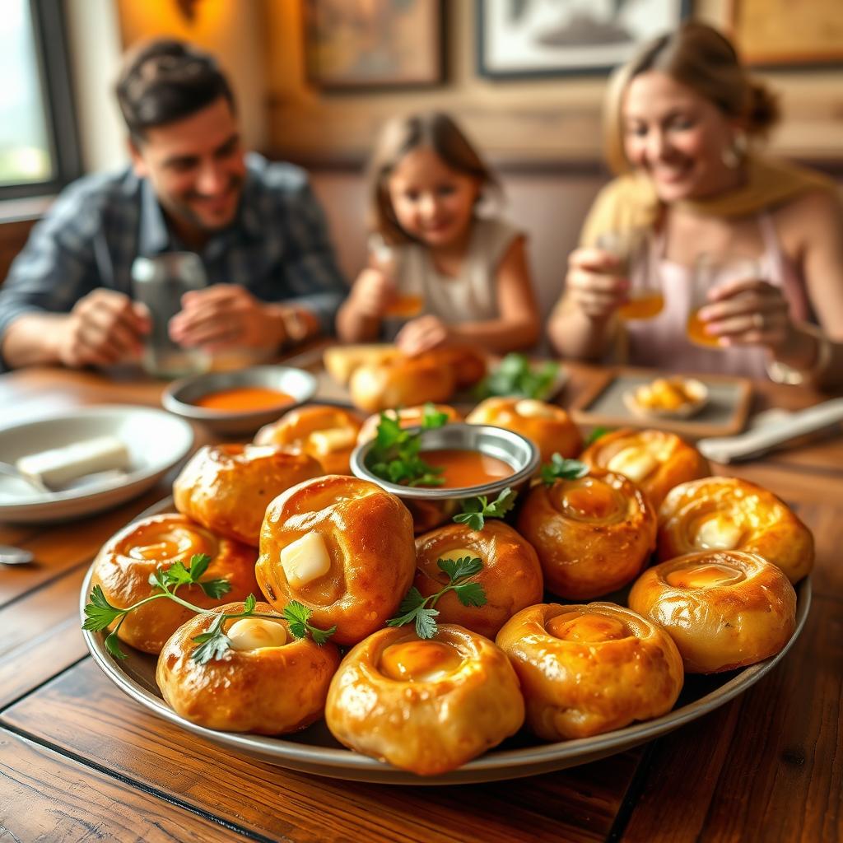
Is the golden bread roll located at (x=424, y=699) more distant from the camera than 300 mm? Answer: yes
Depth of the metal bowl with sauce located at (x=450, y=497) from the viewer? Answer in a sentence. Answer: The picture puts the metal bowl with sauce located at (x=450, y=497) at a depth of 723 mm.
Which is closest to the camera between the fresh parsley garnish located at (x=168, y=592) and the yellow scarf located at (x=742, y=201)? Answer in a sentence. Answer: Between the fresh parsley garnish located at (x=168, y=592) and the yellow scarf located at (x=742, y=201), the lens is nearest to the fresh parsley garnish.
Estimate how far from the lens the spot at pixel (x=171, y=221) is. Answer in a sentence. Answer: The spot at pixel (x=171, y=221) appears at a camera distance of 1847 mm.
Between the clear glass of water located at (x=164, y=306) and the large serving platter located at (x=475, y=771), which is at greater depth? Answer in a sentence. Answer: When the clear glass of water located at (x=164, y=306) and the large serving platter located at (x=475, y=771) are compared by camera distance, the farther is the clear glass of water.
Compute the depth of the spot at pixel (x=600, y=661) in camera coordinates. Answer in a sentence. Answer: The scene depth at the spot at pixel (x=600, y=661) is 615 mm.
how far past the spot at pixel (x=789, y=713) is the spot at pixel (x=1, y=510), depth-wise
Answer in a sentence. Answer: Behind the spot at pixel (x=789, y=713), at a greater camera distance, sits the spot at pixel (x=1, y=510), by 212 mm.
